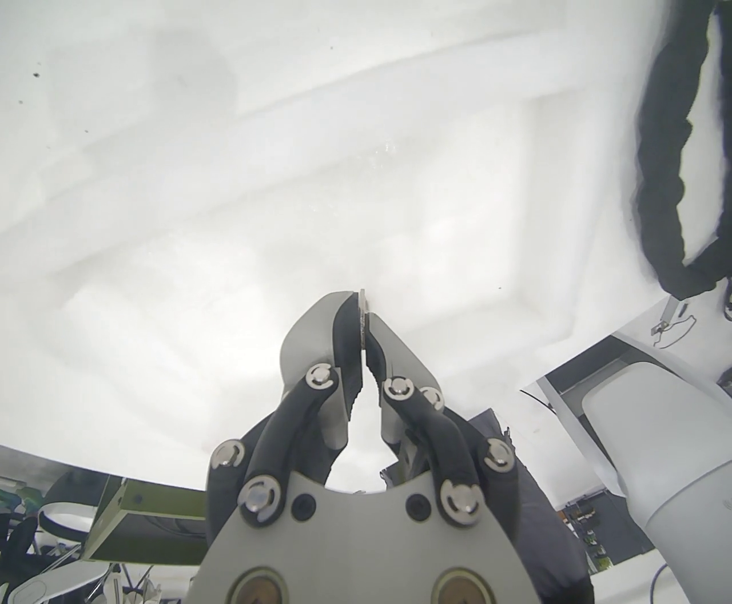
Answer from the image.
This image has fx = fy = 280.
Q1. For the spot at pixel (433, 210) and the spot at pixel (235, 354), which is farther from the camera?
[A] the spot at pixel (235, 354)
[B] the spot at pixel (433, 210)
A1. [A] the spot at pixel (235, 354)

Q2. Please estimate how far the spot at pixel (399, 187) lies from the spot at pixel (467, 303).
[A] 2 cm
[B] 4 cm
[C] 1 cm
[D] 9 cm
A2. [D] 9 cm

Q3. How far is the spot at pixel (318, 59) from me, looking through this camera?
[A] 10 cm
[B] 21 cm
[C] 5 cm
A3. [A] 10 cm

Q4. What's the depth of the spot at pixel (573, 387) in this frame?
[A] 101 cm
[B] 182 cm
[C] 56 cm
[D] 330 cm
A4. [C] 56 cm

Q5. what depth is the spot at pixel (467, 303) at
[A] 6 cm
[B] 9 cm
[C] 13 cm
[D] 18 cm
A5. [D] 18 cm

Q6. Give me the depth of the spot at pixel (399, 187).
[A] 13 cm
[B] 7 cm
A6. [A] 13 cm

Q7. Find the distance between the spot at pixel (123, 540) and the camera.
[A] 24 cm
[B] 48 cm
A7. [B] 48 cm

